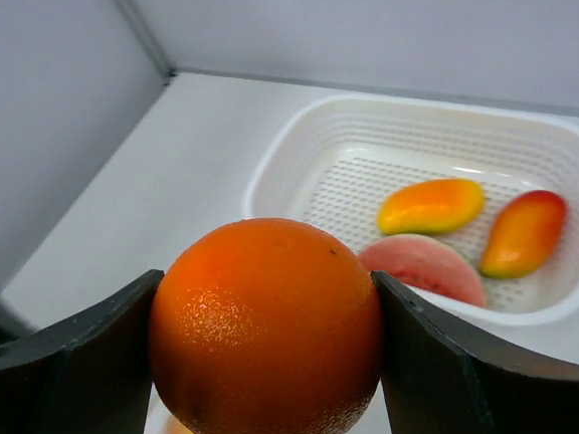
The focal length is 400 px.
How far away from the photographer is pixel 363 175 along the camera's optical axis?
54.7 cm

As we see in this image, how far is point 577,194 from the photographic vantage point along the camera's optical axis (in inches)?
16.06

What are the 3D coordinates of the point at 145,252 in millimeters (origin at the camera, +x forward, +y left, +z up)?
(581, 215, -53)

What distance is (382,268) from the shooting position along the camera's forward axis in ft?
1.435

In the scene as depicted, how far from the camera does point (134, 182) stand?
67.7 cm

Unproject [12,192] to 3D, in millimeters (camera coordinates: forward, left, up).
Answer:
(668, 483, 43)

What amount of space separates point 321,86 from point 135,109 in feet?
1.366

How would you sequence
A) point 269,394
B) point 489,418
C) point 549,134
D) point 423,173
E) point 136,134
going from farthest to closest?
point 136,134, point 423,173, point 549,134, point 269,394, point 489,418

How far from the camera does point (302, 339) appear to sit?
10.0cm

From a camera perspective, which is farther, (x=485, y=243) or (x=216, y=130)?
(x=216, y=130)

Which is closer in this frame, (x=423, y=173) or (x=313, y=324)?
(x=313, y=324)

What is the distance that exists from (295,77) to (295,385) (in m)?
0.674

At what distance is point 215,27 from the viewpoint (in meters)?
0.700

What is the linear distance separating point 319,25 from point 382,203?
29.1cm

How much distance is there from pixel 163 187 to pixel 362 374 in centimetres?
59.4

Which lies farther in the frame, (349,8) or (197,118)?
(197,118)

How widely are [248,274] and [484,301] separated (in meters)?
0.361

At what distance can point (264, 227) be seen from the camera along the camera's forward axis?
0.402 ft

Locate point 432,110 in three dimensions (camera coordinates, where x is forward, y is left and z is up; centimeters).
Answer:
(47.5, -17.1, 12.8)

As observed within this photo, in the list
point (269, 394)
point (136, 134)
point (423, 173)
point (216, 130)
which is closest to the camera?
point (269, 394)

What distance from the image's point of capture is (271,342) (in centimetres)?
9.9

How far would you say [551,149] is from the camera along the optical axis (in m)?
0.430

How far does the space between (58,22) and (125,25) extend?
5.28 inches
